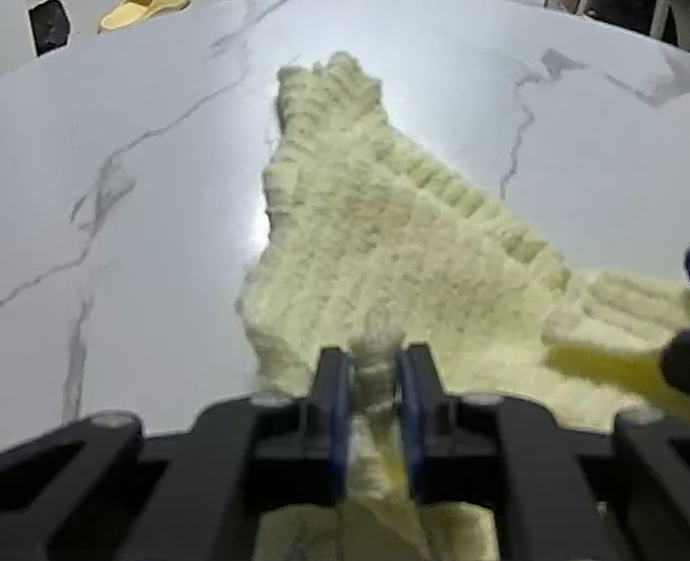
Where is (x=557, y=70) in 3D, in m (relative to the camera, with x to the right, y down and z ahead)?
(0.105, -0.102, 0.341)

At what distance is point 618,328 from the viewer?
0.186m

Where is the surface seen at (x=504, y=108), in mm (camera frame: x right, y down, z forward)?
(72, -76, 316)

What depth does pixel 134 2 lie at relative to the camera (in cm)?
161.8

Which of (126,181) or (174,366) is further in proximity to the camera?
(126,181)

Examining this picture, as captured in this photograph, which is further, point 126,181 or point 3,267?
point 126,181

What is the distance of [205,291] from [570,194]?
0.146m

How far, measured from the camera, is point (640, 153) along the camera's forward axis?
30.1cm

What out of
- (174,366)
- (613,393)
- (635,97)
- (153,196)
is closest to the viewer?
(613,393)

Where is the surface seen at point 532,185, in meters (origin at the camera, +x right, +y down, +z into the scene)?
(0.074, -0.037, 0.281)

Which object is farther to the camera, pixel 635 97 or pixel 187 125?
pixel 635 97

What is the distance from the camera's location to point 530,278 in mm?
210

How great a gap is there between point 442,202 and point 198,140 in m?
0.114

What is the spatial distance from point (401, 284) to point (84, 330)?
0.102m

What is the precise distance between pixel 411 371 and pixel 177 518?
0.063m

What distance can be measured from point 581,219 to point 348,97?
3.92 inches

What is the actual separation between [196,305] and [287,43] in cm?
16.3

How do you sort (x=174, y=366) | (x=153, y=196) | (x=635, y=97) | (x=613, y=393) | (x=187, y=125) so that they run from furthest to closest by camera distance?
(x=635, y=97) > (x=187, y=125) > (x=153, y=196) > (x=174, y=366) > (x=613, y=393)

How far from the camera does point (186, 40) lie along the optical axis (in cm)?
33.7

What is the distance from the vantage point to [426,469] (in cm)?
10.8

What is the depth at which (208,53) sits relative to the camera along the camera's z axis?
13.08 inches

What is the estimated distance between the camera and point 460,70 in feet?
1.096

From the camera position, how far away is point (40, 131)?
0.942 ft
